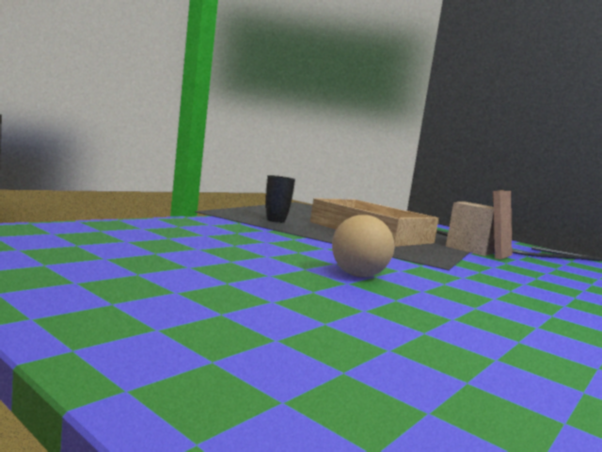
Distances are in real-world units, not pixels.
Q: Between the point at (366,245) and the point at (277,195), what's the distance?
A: 31.2 centimeters
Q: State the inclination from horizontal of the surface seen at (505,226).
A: 78°
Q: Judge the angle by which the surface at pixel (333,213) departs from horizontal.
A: 90°
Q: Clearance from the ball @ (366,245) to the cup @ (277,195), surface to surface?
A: 24.7 centimeters
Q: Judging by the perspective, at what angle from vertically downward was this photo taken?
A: 81°
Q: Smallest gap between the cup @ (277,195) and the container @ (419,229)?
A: 4.6 centimeters
